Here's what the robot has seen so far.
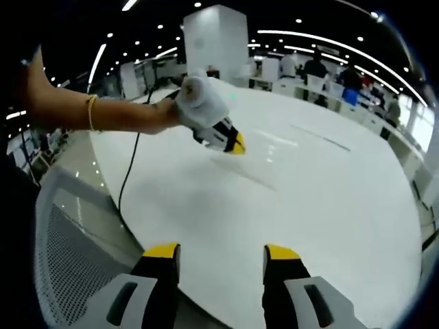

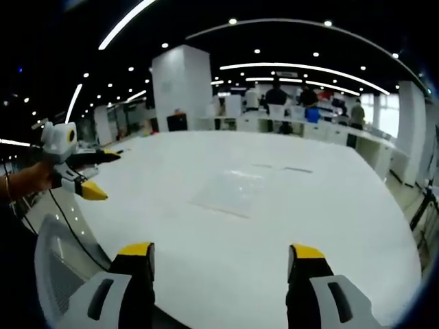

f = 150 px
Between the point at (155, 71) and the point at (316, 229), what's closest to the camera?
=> point at (316, 229)
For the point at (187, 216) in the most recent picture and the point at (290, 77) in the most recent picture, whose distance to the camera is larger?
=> point at (290, 77) in the most recent picture
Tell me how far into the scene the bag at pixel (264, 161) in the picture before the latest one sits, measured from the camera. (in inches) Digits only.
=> 13.3
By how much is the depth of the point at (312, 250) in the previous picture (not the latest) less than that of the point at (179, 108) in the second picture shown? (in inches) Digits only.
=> 86.0
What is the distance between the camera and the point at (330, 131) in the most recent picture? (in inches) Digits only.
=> 69.7
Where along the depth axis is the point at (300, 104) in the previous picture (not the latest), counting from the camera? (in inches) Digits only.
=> 32.6
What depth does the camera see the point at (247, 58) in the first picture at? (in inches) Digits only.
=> 74.0
